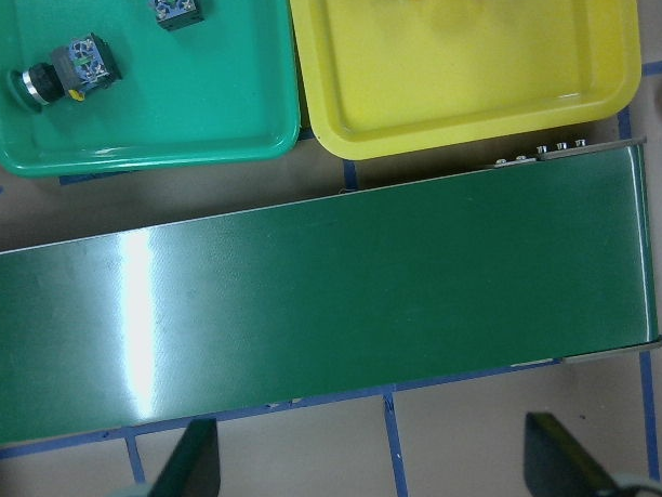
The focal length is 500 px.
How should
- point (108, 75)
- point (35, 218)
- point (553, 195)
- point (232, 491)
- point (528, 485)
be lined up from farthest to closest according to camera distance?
point (232, 491) → point (35, 218) → point (108, 75) → point (553, 195) → point (528, 485)

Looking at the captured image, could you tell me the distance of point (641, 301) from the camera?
379 millimetres

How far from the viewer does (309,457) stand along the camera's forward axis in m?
0.476

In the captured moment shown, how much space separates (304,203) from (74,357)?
216mm

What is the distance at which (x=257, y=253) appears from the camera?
1.241ft

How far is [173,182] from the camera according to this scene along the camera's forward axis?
437 millimetres

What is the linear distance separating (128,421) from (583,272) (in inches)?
14.57

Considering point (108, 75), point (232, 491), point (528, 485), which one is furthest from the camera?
point (232, 491)

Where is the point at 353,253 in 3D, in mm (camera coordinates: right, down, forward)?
(17, 4, 377)

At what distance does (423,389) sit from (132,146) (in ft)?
1.103

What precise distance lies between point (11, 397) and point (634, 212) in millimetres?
495

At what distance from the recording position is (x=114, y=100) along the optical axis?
0.424 m

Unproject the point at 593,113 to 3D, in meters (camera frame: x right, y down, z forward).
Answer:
(0.207, -0.107, 0.396)

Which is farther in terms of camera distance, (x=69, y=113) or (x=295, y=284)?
(x=69, y=113)

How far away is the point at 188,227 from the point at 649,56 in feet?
1.318

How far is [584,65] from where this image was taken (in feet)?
1.358

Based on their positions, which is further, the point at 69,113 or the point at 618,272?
the point at 69,113

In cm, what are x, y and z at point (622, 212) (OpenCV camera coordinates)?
(21.5, -2.6, 37.0)

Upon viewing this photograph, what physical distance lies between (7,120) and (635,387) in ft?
1.961

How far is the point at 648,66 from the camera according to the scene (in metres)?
0.419

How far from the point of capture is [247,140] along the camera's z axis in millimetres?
423

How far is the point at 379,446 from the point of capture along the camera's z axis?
47.4 centimetres

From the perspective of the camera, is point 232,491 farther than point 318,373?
Yes
